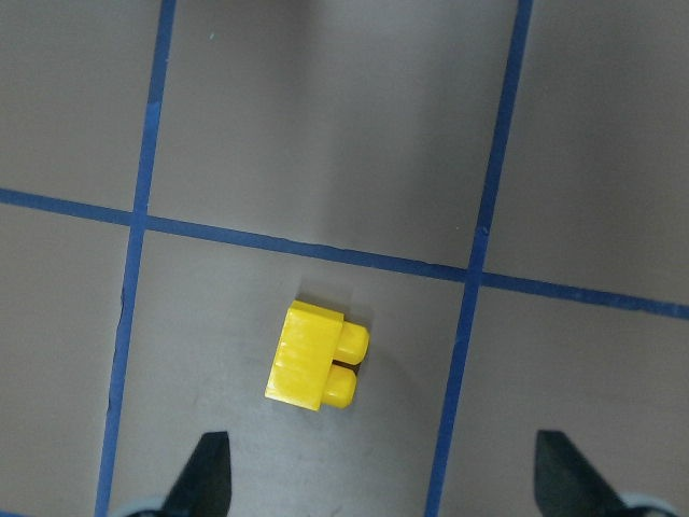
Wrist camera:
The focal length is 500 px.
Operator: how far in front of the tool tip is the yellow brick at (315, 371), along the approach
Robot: Approx. 16.2 centimeters
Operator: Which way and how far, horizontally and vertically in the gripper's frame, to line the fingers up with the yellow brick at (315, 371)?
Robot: Left by 3.4 centimeters, down by 3.3 centimeters
